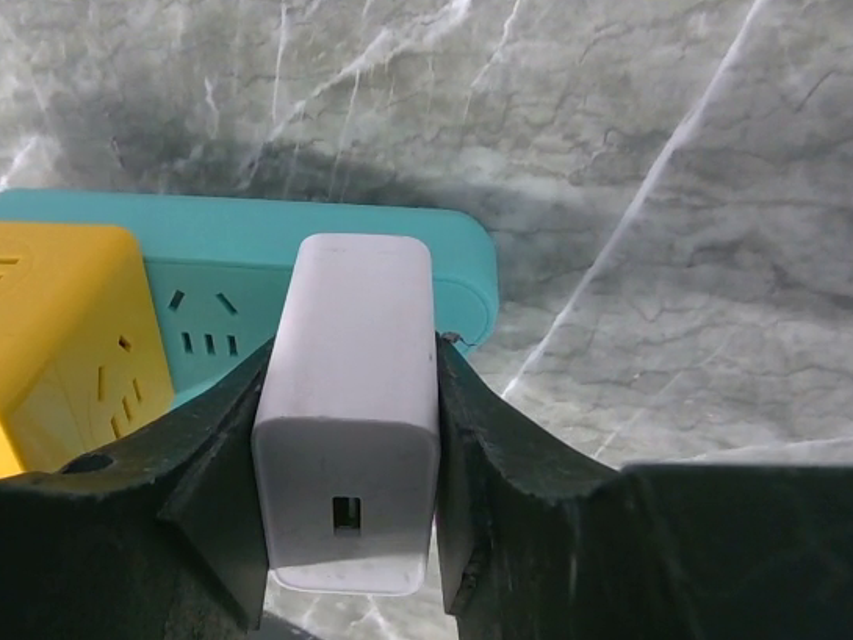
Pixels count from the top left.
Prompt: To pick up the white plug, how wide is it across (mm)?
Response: 29

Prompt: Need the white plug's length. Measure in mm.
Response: 74

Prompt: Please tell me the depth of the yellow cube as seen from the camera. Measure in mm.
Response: 111

